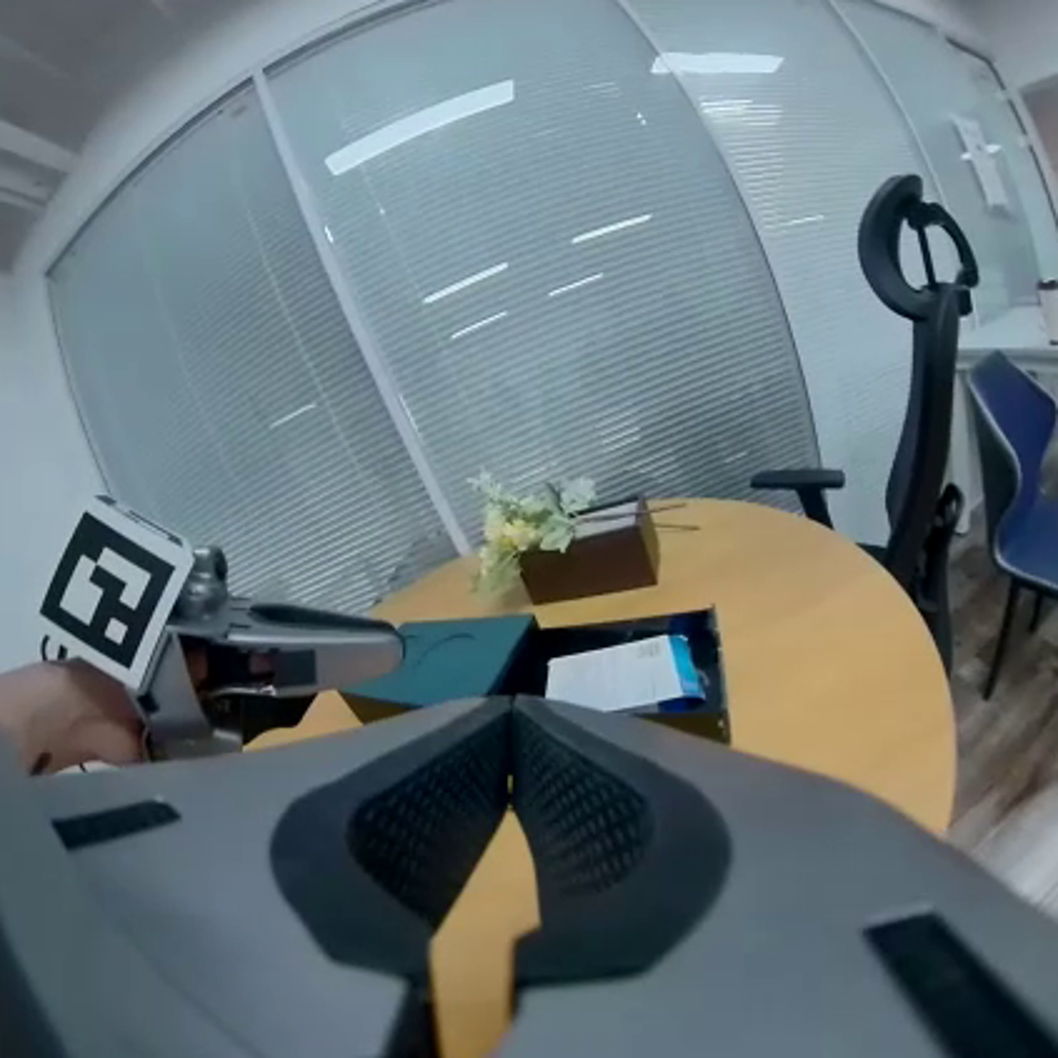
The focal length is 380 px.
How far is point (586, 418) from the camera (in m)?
0.93
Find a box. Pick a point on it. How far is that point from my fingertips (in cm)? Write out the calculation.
Where the fingertips would meet: pixel (486, 690), depth ~ 10.7 cm
Box: pixel (611, 554), depth ~ 50.7 cm
Ahead = object depth - fingertip depth = 50.7 - 10.7 = 40.0 cm
Right of the fingertips ~ 14.7 cm
Down from the fingertips ~ 0.3 cm
Total distance = sqrt(ahead**2 + right**2 + down**2) = sqrt(40.0**2 + 14.7**2 + 0.3**2) = 42.6 cm
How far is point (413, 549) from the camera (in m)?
1.02
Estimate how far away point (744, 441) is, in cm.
93.5
